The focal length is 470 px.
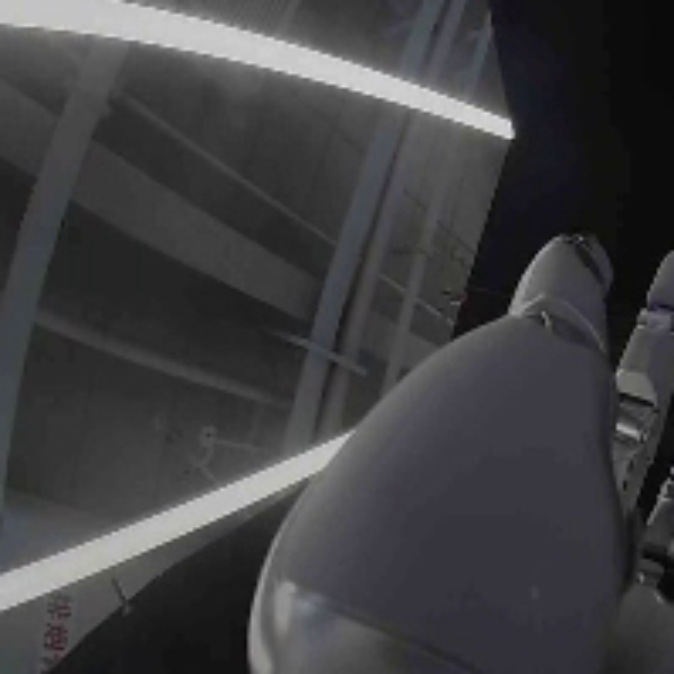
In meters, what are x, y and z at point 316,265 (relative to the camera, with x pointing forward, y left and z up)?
(2.482, 0.112, 0.300)

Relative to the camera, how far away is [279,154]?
2.263 meters

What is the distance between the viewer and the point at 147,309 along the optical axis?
2.008m

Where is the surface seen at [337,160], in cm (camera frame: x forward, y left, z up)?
(243.4, 2.5, 74.8)

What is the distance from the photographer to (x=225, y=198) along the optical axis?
2.166 metres

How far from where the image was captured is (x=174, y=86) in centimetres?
192.9

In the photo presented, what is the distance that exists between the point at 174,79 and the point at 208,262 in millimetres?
660

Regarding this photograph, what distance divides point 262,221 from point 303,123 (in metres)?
0.448

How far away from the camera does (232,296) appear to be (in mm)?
2226

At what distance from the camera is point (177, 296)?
2079mm

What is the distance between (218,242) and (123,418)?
0.743 metres

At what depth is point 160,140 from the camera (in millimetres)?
1951

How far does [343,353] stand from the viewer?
248.4cm

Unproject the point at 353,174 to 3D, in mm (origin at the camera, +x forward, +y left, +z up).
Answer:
(2496, -72, 711)

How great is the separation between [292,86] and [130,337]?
3.939 feet

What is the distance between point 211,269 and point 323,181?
697mm

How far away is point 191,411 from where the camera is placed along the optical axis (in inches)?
83.45
